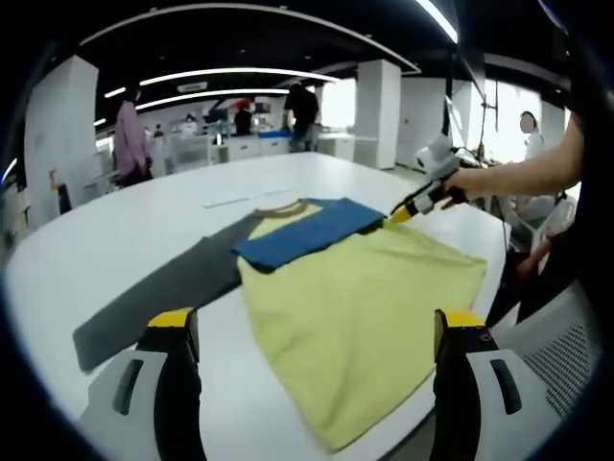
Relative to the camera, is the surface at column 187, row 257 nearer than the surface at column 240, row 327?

Nope

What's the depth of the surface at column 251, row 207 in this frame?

476 millimeters

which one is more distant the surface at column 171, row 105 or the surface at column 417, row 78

The surface at column 171, row 105

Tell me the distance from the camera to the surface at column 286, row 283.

252 millimeters

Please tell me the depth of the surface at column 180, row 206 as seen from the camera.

475 millimeters

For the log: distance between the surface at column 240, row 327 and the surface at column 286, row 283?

82 millimeters

